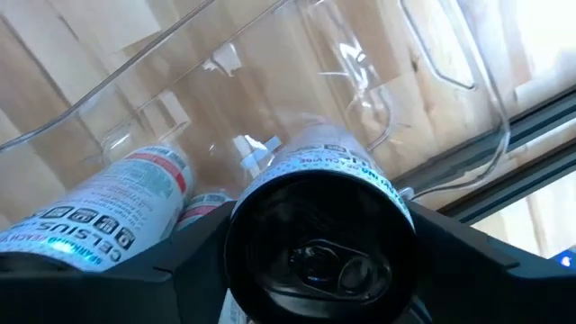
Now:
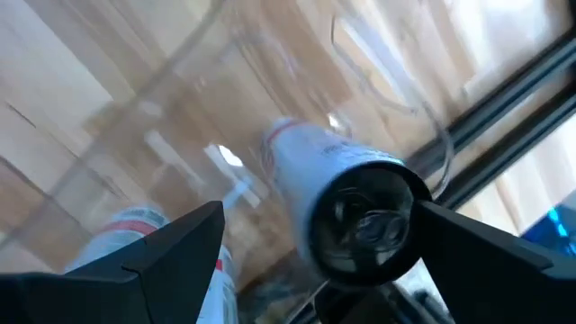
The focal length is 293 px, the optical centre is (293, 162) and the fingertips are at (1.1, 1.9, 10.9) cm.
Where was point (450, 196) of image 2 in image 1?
[470, 206]
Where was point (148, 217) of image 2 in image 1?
[173, 157]
